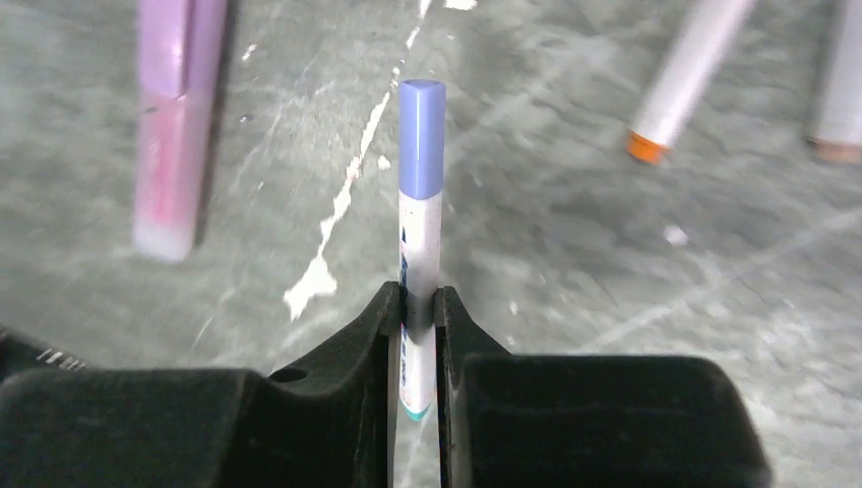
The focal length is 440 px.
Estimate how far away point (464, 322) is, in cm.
10.9
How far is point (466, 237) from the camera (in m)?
0.175
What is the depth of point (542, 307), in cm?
18.6
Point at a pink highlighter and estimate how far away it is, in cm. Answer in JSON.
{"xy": [181, 24], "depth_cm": 13.3}
